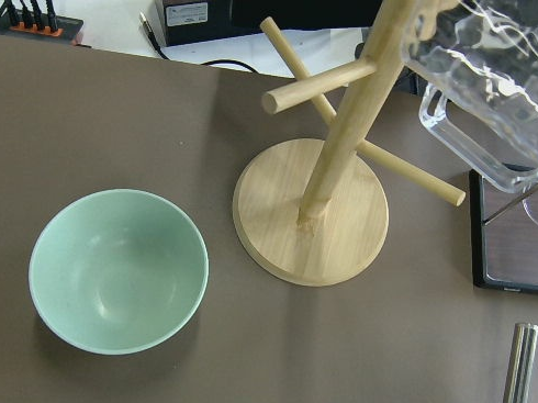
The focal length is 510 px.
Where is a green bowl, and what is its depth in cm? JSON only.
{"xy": [119, 262], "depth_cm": 43.7}
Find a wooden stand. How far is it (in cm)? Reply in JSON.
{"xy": [309, 202], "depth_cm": 44.6}
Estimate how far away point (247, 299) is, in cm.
45.5
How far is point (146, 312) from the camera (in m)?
0.425
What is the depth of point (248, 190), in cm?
47.6
